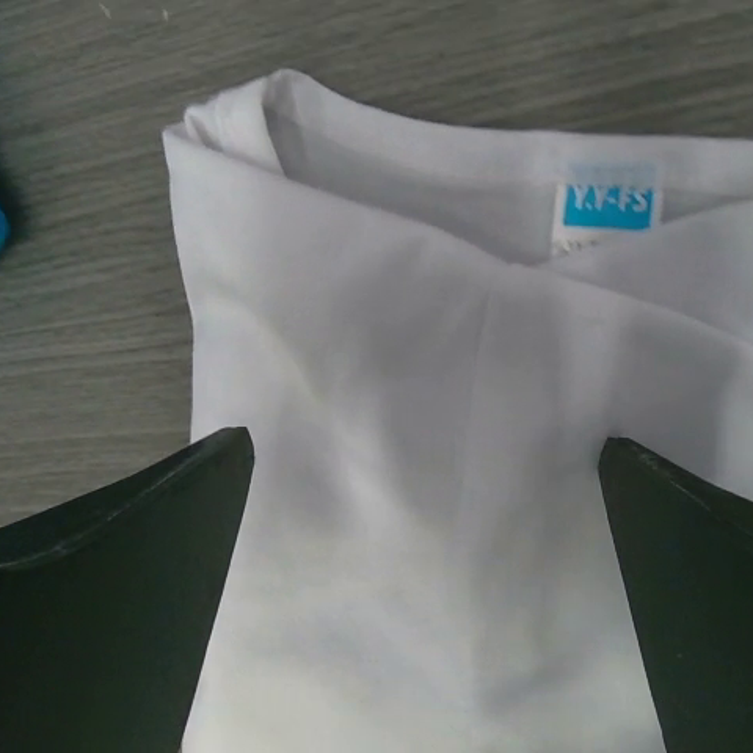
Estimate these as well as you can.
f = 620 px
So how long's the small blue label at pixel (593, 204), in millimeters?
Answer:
About 21 millimeters.
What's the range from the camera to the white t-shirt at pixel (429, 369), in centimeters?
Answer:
Somewhere near 15.4 centimeters.
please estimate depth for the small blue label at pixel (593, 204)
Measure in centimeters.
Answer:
14.7 centimeters.
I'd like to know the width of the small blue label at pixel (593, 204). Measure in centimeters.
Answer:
My estimate is 1.0 centimeters.
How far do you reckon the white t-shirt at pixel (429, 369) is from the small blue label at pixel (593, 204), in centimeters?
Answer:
5.6 centimeters
